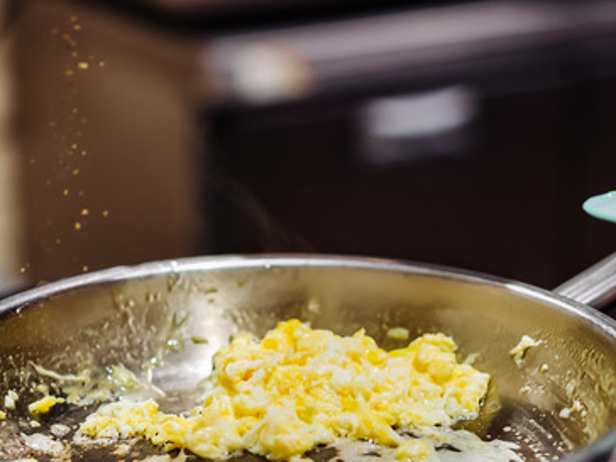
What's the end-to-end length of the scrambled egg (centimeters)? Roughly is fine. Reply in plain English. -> Somewhere around 17 cm.
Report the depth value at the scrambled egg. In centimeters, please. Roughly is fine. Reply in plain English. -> 72 cm, roughly.
